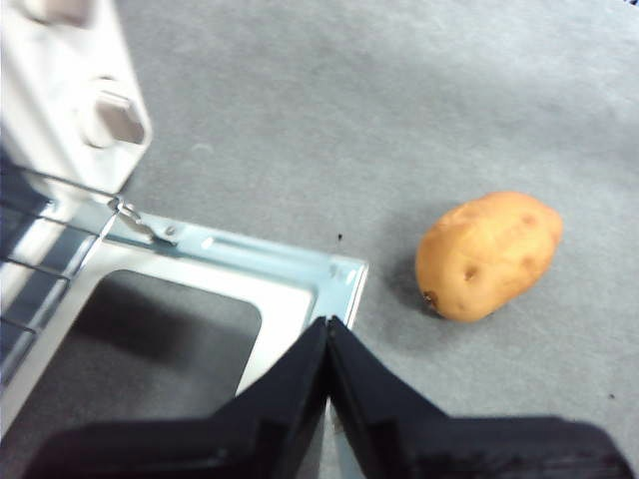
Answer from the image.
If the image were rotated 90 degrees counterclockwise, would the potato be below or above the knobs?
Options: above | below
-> above
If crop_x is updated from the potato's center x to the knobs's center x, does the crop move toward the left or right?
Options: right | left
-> left
